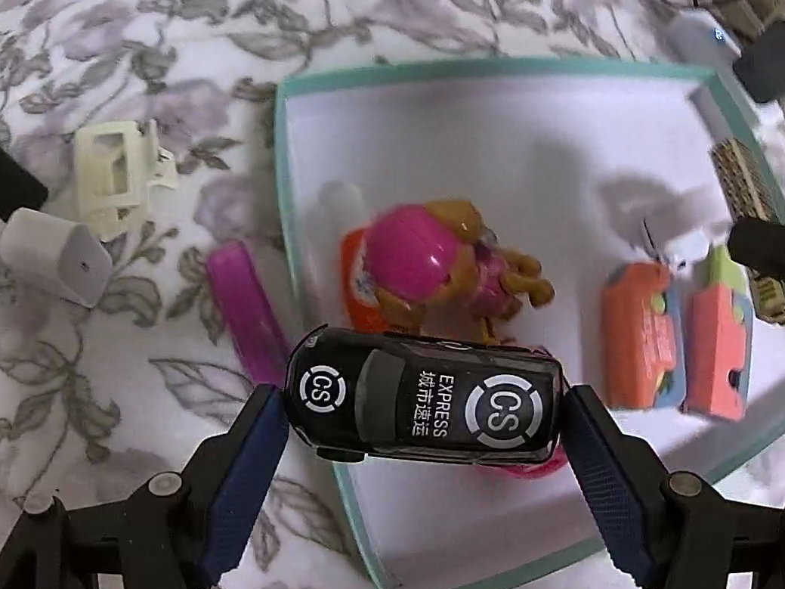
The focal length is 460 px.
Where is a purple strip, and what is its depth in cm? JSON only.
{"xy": [244, 311], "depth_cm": 18.4}
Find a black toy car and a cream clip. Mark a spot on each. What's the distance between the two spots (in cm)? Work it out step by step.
Black toy car: pixel (422, 406), depth ~ 10.3 cm
Cream clip: pixel (109, 175), depth ~ 17.5 cm
Gap across the image ~ 16.2 cm
Depth gap = 17.5 - 10.3 = 7.2 cm
Distance = sqrt(gap across the image**2 + depth gap**2) = sqrt(16.2**2 + 7.2**2) = 17.7 cm
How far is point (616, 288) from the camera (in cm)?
20.3
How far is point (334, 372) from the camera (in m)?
0.11
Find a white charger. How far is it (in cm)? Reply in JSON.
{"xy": [56, 258], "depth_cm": 14.4}
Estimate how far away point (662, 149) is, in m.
0.26
